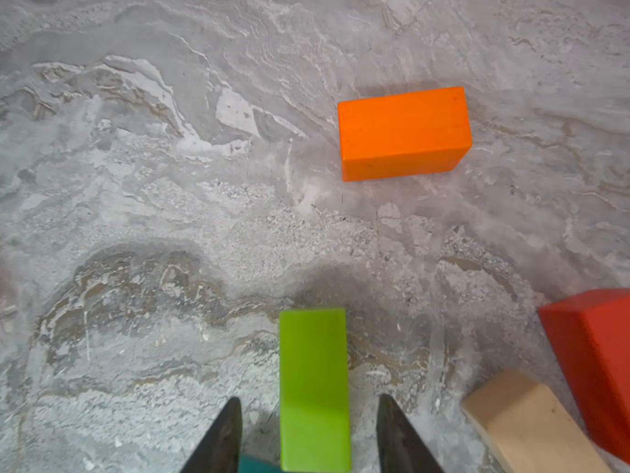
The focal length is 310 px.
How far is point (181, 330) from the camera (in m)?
0.174
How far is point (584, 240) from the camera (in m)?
0.155
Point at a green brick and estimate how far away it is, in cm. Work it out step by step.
Position in the image: (316, 435)
Endpoints: (280, 392), (348, 390)
Size in the image = sqrt((348 - 280)^2 + (392 - 390)^2) = 68 px
Physical size: about 3.0 cm
Distance from the camera = focal length * physical size / size in the image = 310 * 3.0 / 68 = 13.7 cm
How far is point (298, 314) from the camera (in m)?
0.140
